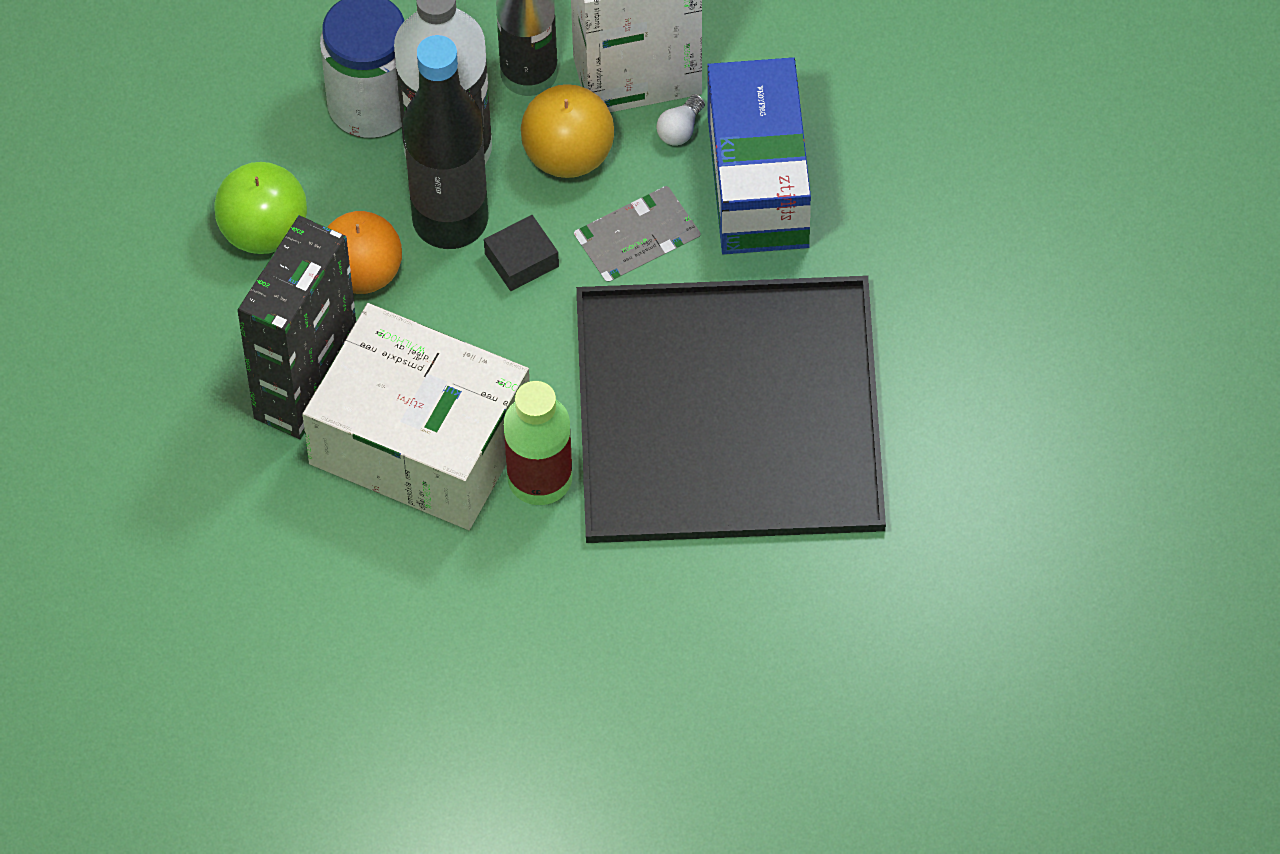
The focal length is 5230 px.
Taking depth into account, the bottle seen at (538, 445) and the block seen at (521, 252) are 0.2 metres apart.
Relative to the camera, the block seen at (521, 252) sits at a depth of 4.1 metres.
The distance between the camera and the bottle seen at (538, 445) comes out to 3.9 metres.
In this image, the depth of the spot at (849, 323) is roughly 4.0 metres.
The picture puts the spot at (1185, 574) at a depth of 3.9 metres.
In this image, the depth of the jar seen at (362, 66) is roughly 4.1 metres.
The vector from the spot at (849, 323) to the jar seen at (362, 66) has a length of 0.4 metres.
